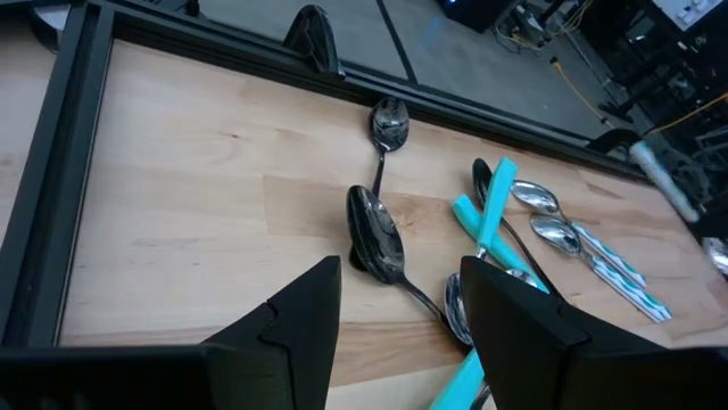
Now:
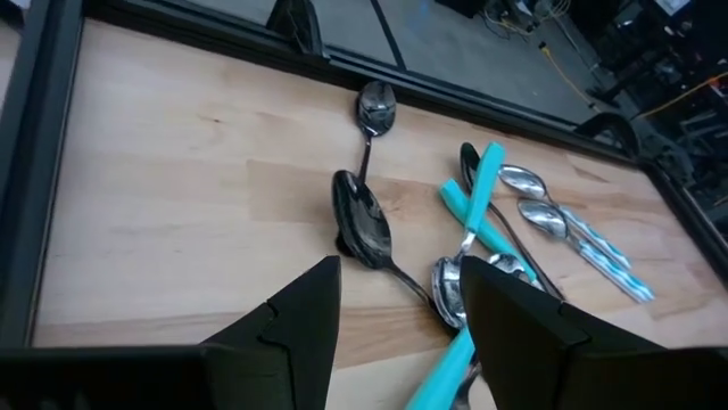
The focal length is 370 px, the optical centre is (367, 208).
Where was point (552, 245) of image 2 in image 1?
[565, 262]
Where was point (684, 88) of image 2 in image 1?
[699, 103]
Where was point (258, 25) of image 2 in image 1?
[276, 43]
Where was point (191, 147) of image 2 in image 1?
[211, 162]
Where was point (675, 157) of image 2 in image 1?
[690, 173]
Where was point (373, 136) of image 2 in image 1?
[387, 151]
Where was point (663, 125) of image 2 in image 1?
[678, 140]
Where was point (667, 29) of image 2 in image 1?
[680, 44]
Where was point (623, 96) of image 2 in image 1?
[636, 110]
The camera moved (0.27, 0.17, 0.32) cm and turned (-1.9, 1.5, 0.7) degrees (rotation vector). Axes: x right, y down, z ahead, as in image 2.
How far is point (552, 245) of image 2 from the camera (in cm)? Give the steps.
Match in image 1: (565, 262)
Lens distortion: small
Without the rotation = (565, 262) rotated by (1.9, -1.5, -0.7) degrees = (552, 247)
Parallax in y = 247 - 245 = 2 px, too small to triangulate
Depth ~ 37.4 cm
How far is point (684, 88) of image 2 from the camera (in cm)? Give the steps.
Match in image 1: (699, 103)
Lens distortion: small
Without the rotation = (699, 103) rotated by (1.9, -1.5, -0.7) degrees = (684, 88)
Parallax in x = 684 - 684 = 0 px, too small to triangulate
Depth ~ 355.2 cm
